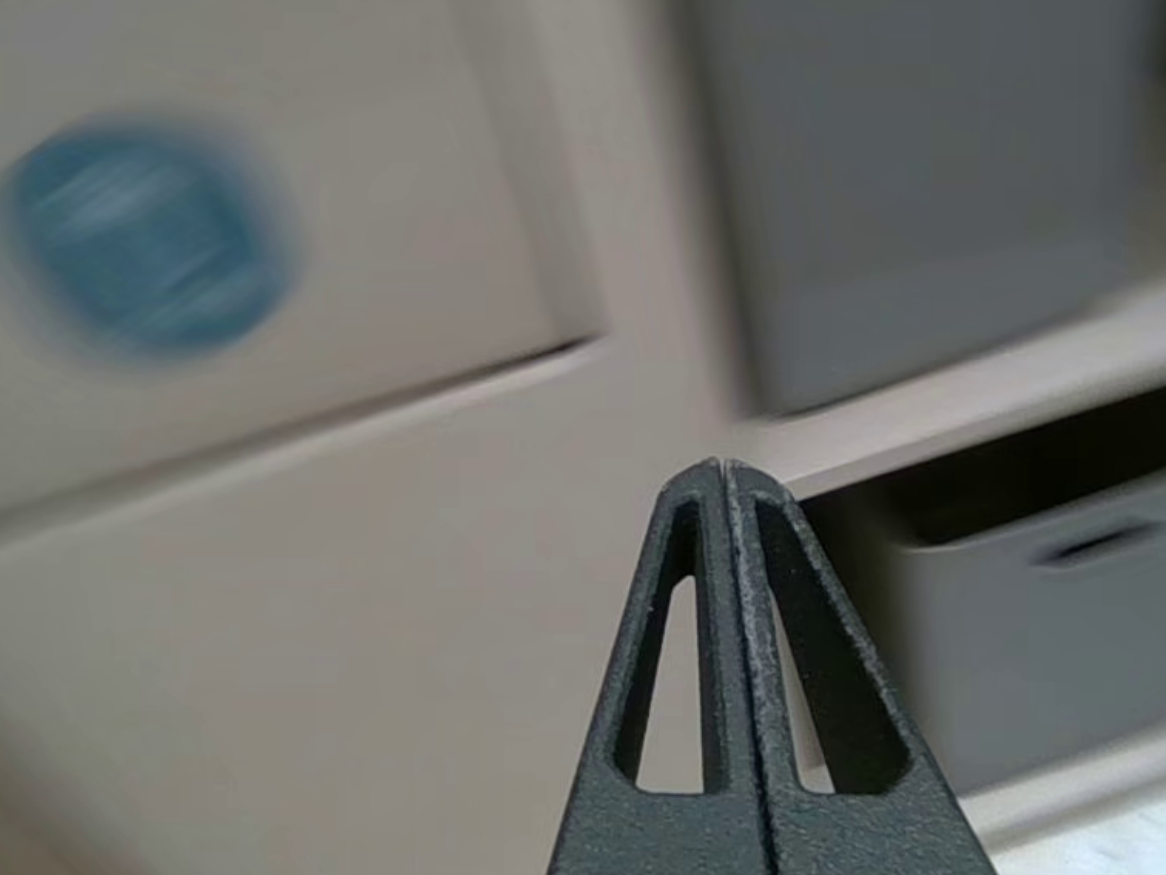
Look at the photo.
Prompt: width of the blue oval bin sticker (cm)? Tell me briefly.
Response: The blue oval bin sticker: about 8.9 cm.

Prompt: Compute the depth of the blue oval bin sticker in camera coordinates. Measure in cm. Tell me briefly.
Response: It's 38.1 cm away.

